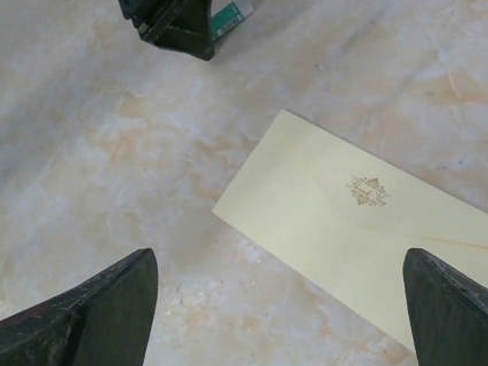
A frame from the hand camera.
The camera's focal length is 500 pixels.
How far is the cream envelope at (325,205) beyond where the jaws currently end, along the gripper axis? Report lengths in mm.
167 millimeters
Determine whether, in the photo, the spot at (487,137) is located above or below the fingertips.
above
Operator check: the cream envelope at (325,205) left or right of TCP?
right
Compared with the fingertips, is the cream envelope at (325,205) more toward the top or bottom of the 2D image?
top
